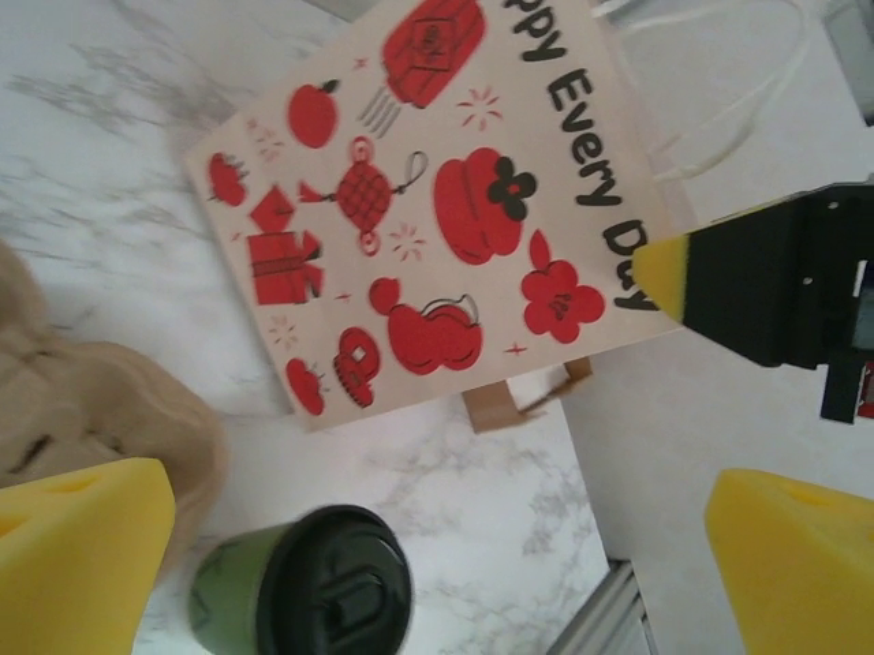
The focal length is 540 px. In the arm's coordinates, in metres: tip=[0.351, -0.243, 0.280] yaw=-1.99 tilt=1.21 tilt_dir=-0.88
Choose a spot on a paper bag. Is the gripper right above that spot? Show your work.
Paper bag: pixel (432, 208)
Going straight down, the gripper lands at: (13, 549)
Gap right in the picture ≈ 0.091 m
Gap up in the picture ≈ 0.167 m
Picture right, in the arm's axes = (cos(yaw), sin(yaw)) = (cos(-1.99), sin(-1.99)) = (-0.407, -0.913)
Picture up, in the arm's axes = (-sin(yaw), cos(yaw)) = (0.913, -0.407)
Move = gap right * picture right + gap up * picture up = 0.091 * (-0.407, -0.913) + 0.167 * (0.913, -0.407) = (0.115, -0.151) m
Goal = tip + move = (0.351, -0.243) + (0.115, -0.151) = (0.466, -0.394) m
Length of the move = sqrt(0.115^2 + (-0.151)^2) = 0.190 m
Lined up (within 0.02 m)? 0.190 >= 0.02, so no
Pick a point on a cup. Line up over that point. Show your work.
Cup: pixel (314, 586)
Going straight down, the gripper lands at: (13, 549)
Gap right in the picture ≈ 0.087 m
Gap up in the picture ≈ -0.014 m
Picture right, in the arm's axes = (cos(yaw), sin(yaw)) = (cos(-1.99), sin(-1.99)) = (-0.407, -0.913)
Picture up, in the arm's axes = (-sin(yaw), cos(yaw)) = (0.913, -0.407)
Move = gap right * picture right + gap up * picture up = 0.087 * (-0.407, -0.913) + (-0.014) * (0.913, -0.407) = (-0.048, -0.074) m
Goal = tip + move = (0.351, -0.243) + (-0.048, -0.074) = (0.303, -0.317) m
Length of the move = sqrt((-0.048)^2 + (-0.074)^2) = 0.088 m
Lined up before the move (within 0.02 m)? 0.088 >= 0.02, so no
